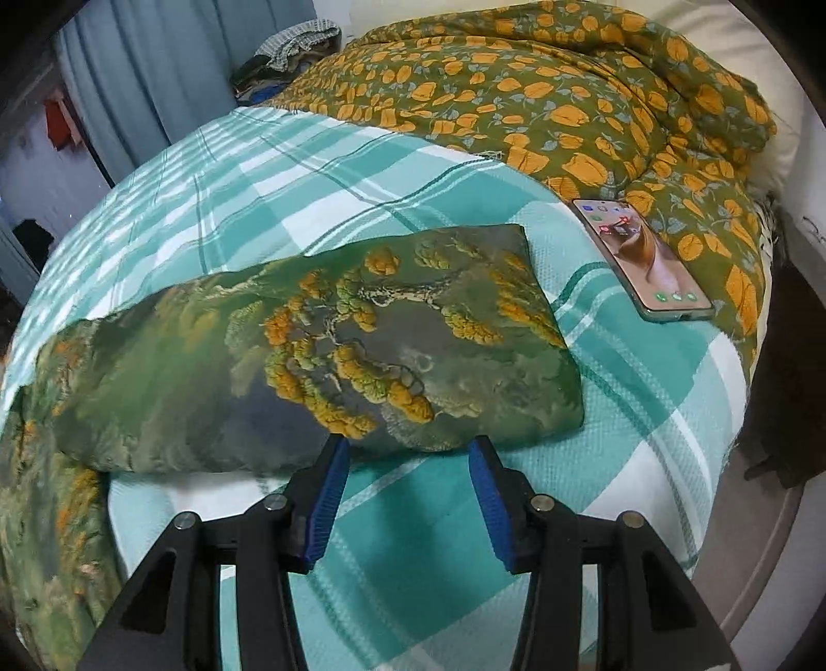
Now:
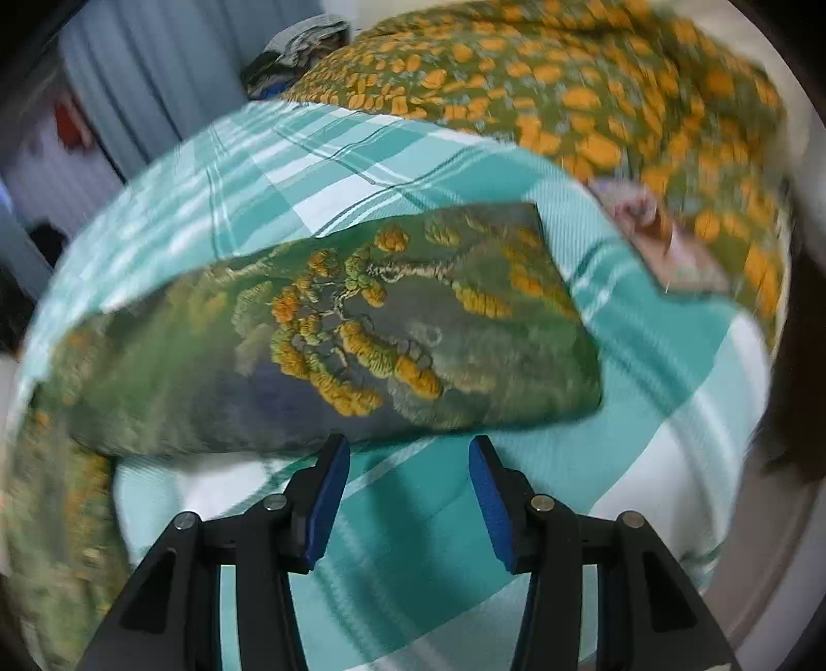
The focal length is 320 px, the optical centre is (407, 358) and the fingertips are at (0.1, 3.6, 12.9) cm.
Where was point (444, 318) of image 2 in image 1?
[434, 344]
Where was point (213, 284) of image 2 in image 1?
[204, 301]
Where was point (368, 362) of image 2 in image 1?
[362, 387]
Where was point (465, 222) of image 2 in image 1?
[454, 245]
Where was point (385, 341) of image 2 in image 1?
[378, 367]
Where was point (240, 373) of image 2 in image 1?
[236, 395]
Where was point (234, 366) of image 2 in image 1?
[229, 387]
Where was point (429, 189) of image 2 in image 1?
[418, 208]
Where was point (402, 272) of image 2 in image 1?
[393, 296]
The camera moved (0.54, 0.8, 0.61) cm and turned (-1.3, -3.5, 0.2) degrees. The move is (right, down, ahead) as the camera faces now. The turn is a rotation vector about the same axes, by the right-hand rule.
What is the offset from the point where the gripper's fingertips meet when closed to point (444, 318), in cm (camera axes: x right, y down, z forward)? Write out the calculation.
In image 1: (434, 344)
Lens distortion: small
With the camera's turn undone = (434, 344) rotated by (1.3, 3.5, -0.2) degrees = (454, 336)
Parallax in y = 336 - 318 = 18 px
Pixels from centre = 336 - 358 = -22 px
Depth = (focal length * move down - pixels from centre * move ahead) / parallax = (320 * 0.8 - (-22) * 0.61) / 18 = (256 - (-13.42)) / 18 = 269.42 / 18 = 15.0 cm
Right of the camera = (x - centre x) * depth / focal length = (444 - 407) * 15.0 / 320 = 1.7 cm
Down from the camera = (y - centre y) * depth / focal length = (318 - 358) * 15.0 / 320 = -1.9 cm
From the fingertips = (right, down, depth) - fingertips = (1.7, -1.9, 15.0) - (0.1, 3.6, 12.9) = (1.6, -5.5, 2.1) cm
Between the fingers? no
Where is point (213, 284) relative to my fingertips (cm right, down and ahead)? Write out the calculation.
In image 1: (204, 301)
Lens distortion: too large to triangulate
Estimated depth ≈ 19.2 cm
Right of the camera ≈ -13.7 cm
Down from the camera ≈ -5.2 cm
From the fingertips = (right, down, depth) - fingertips = (-13.7, -5.2, 19.2) - (0.1, 3.6, 12.9) = (-13.8, -8.8, 6.3) cm
Between the fingers? no
